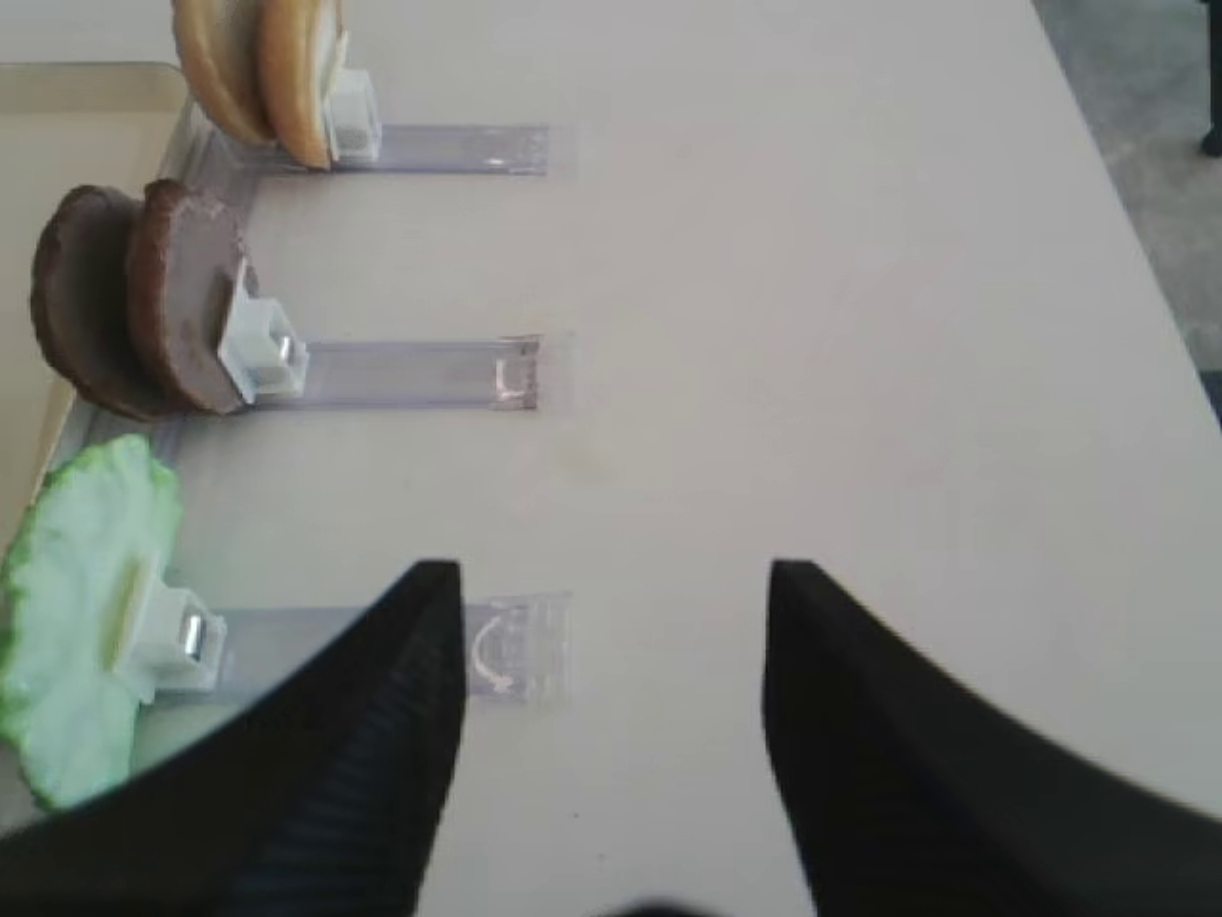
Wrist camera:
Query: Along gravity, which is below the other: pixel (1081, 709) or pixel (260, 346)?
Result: pixel (1081, 709)
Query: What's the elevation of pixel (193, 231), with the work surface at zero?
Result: 7.9 cm
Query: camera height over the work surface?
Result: 32.9 cm
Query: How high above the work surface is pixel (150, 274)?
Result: 8.9 cm
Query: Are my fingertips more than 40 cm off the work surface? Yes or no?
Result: no
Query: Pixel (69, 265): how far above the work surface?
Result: 8.6 cm
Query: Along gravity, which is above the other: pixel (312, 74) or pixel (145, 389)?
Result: pixel (312, 74)
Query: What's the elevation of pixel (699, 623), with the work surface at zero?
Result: 0.0 cm
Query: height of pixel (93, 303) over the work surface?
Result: 7.2 cm
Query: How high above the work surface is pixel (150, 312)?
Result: 8.3 cm
